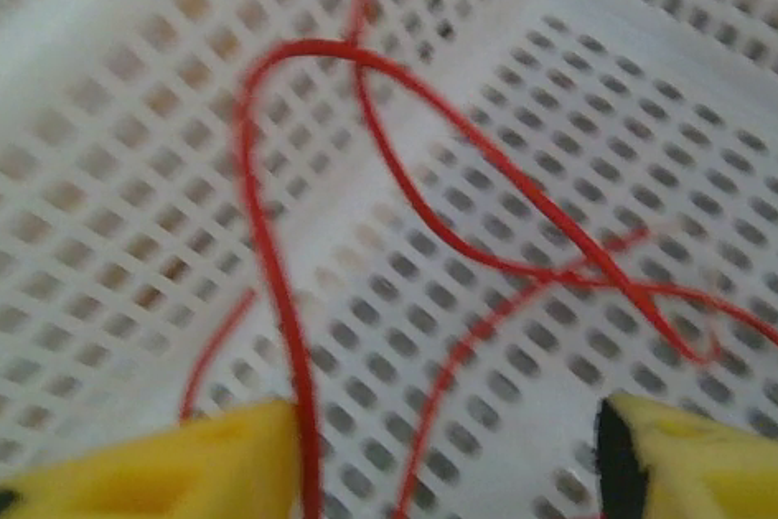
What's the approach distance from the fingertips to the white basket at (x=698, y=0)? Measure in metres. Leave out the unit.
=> 0.152
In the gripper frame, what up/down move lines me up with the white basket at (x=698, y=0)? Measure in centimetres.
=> 3.6 up
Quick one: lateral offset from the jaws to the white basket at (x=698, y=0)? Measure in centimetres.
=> 8.3 to the right
